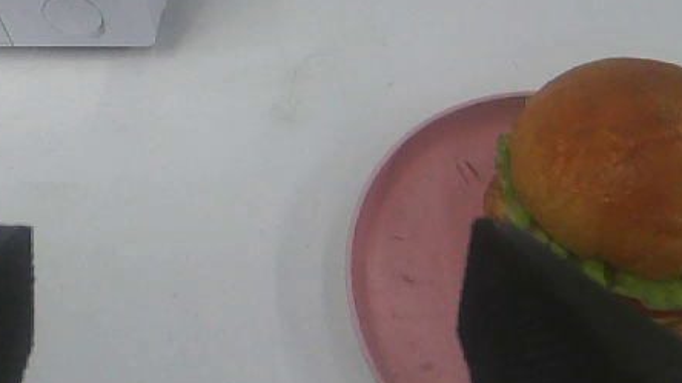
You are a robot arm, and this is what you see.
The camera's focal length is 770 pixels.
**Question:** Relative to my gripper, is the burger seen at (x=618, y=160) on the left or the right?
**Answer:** right

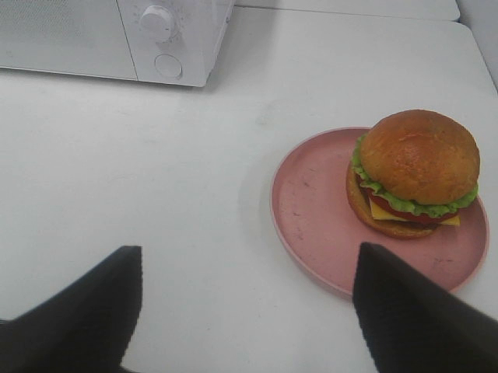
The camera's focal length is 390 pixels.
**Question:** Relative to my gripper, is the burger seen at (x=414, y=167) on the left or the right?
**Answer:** right

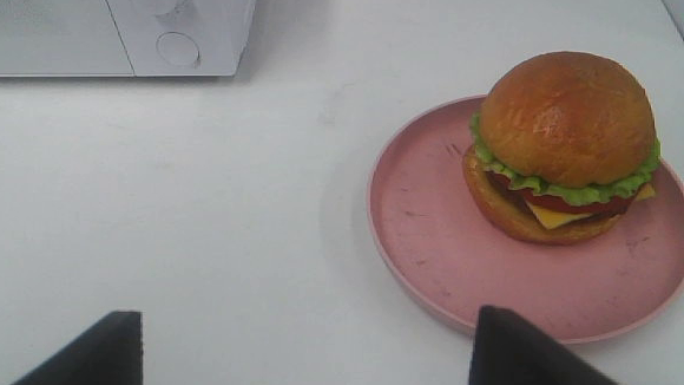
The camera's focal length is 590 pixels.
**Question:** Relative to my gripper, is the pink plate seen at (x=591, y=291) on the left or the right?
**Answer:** right

